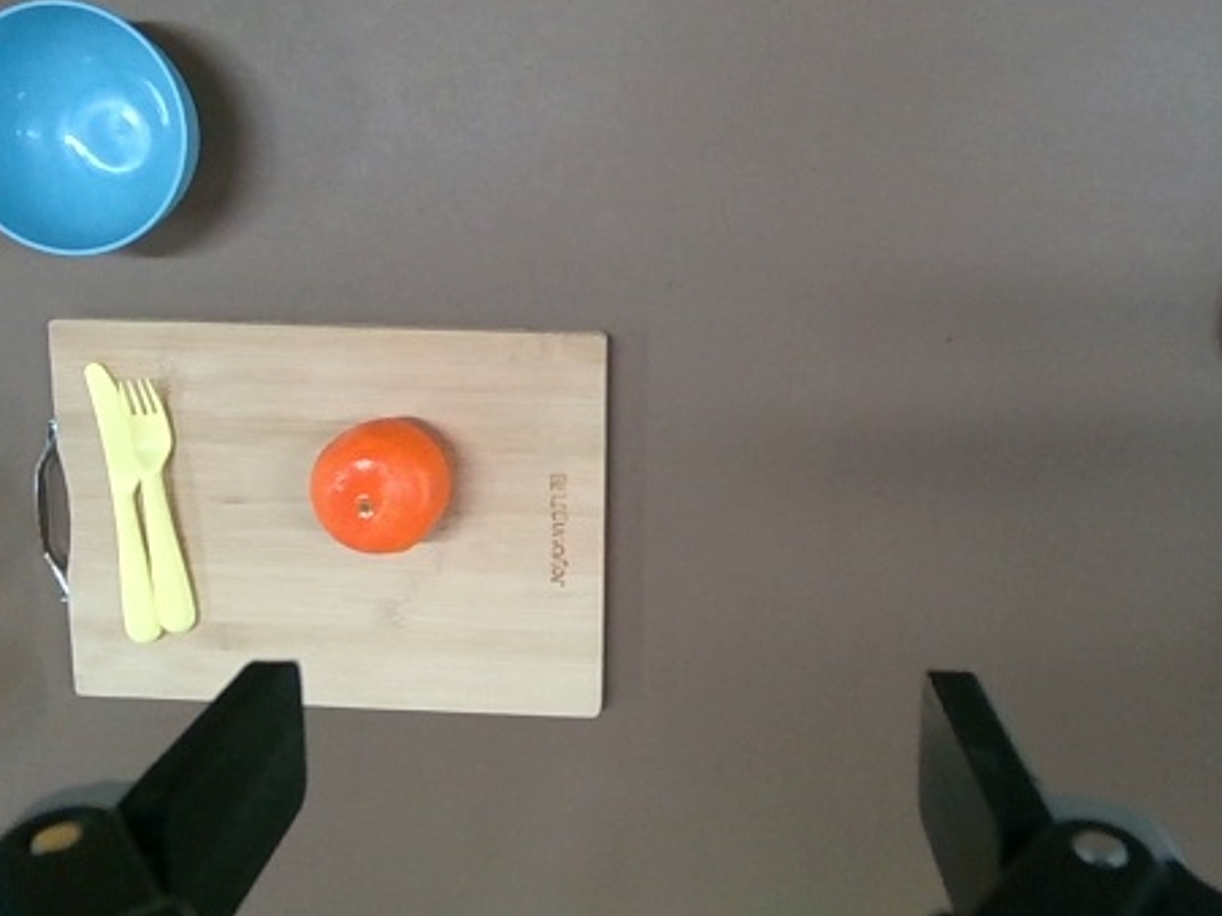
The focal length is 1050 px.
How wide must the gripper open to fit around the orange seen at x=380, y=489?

About 7.8 cm, judging by the image.

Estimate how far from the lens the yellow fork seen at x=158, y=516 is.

Estimated at 62.8 cm.

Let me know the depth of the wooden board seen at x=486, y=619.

Roughly 64.1 cm.

